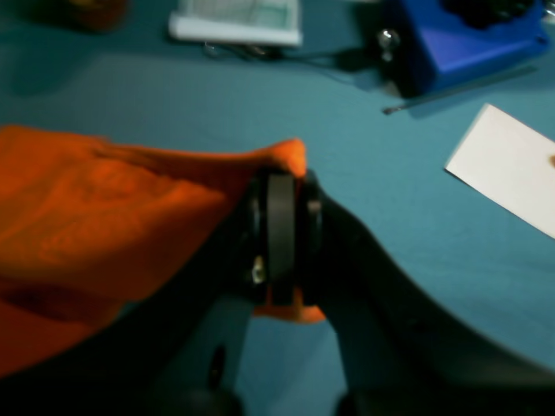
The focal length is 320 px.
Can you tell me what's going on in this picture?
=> A dark gripper seems to be holding or touching a piece of orange cloth above a blue-green surface, with a blue object, a flat white piece and a few other items lying around.
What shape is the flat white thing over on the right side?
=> It looks rectangular with straight edges, though part of it is cut off by the edge of the photo.
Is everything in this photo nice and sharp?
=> No, the gripper and much of the scene are blurry, and the picture is rather dark.
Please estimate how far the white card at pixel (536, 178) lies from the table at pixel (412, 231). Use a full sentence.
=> Between the white card at pixel (536, 178) and the table at pixel (412, 231), the distance is 12 cm.
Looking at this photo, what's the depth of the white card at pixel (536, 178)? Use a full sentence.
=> Relative to the camera, the white card at pixel (536, 178) sits at a depth of 26 cm.
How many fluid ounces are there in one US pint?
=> 16 US fluid ounces
